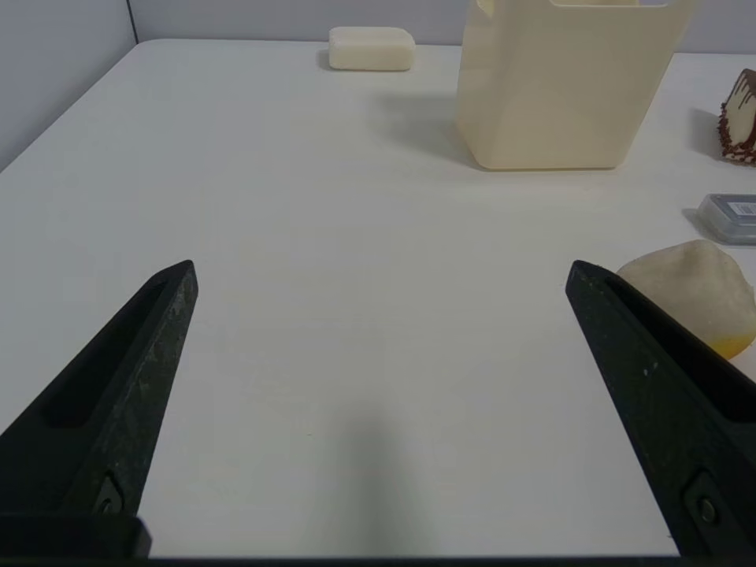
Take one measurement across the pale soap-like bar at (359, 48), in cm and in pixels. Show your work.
Physical span ≈ 8.6 cm
Edge pixels: (327, 48), (415, 49)
Apparent span = √((415 − 327)² + (49 − 48)²) = 88 px
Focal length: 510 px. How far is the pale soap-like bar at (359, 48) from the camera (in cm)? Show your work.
Distance = focal length × physical span / apparent span = 510 × 8.6 / 88 = 49.8 cm
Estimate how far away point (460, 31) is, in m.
0.568
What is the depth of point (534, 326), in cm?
25.7
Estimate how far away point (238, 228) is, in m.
0.317
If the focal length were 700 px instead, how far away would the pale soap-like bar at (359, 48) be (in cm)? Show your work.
Distance = focal length × physical span / apparent span = 700 × 8.6 / 88 = 68.4 cm
